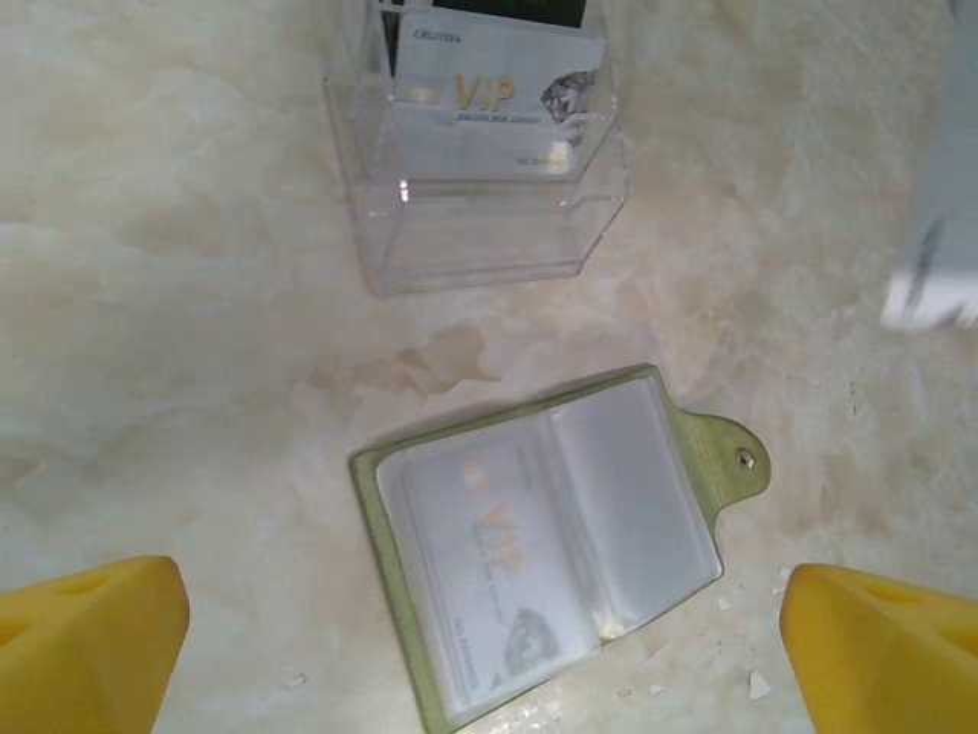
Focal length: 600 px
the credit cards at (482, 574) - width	0.064 metres.
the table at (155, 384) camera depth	0.198 metres.
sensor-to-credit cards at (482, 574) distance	0.224 metres.
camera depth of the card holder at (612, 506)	0.253 metres.
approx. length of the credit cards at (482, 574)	0.096 metres.
